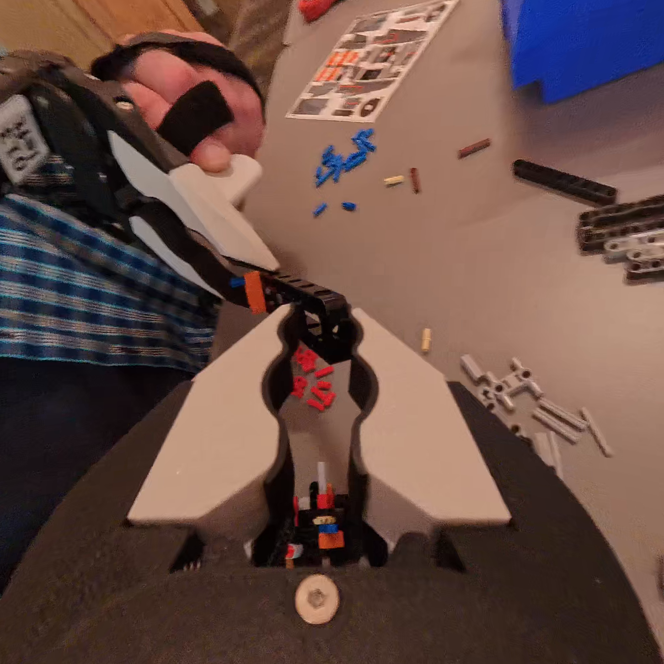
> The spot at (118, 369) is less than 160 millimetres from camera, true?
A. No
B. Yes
A.
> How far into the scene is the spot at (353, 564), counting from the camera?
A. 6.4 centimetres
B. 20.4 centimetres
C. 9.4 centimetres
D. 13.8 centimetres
B.
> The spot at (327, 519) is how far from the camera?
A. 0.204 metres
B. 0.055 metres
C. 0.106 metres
A.
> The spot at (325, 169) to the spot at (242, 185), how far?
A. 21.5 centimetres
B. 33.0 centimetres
A.
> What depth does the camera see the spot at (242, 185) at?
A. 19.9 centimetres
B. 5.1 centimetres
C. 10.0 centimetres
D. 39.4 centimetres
A.
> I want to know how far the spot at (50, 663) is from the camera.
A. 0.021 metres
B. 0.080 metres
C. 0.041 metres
C.
